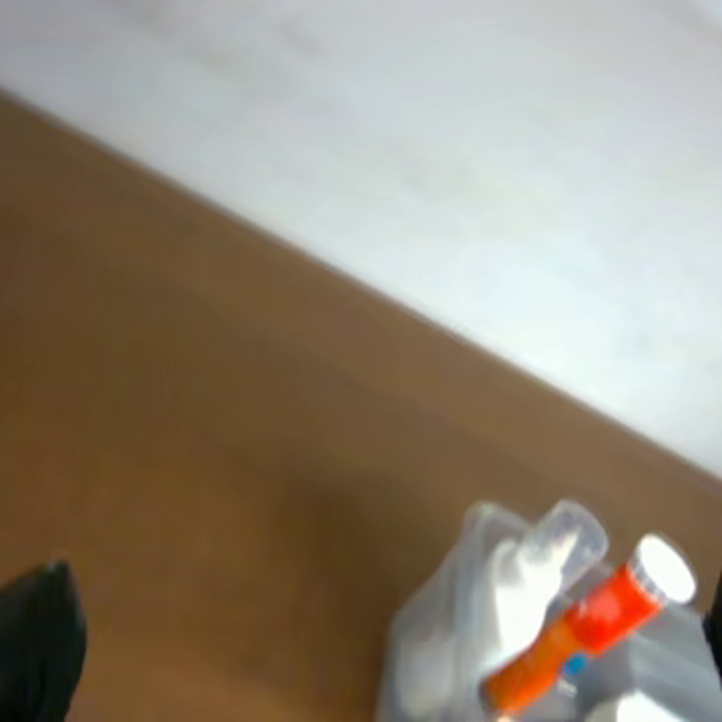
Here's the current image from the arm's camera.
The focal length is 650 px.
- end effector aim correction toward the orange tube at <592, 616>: 10 centimeters to the right and 20 centimeters down.
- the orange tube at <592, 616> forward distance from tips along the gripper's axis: 18 centimeters.
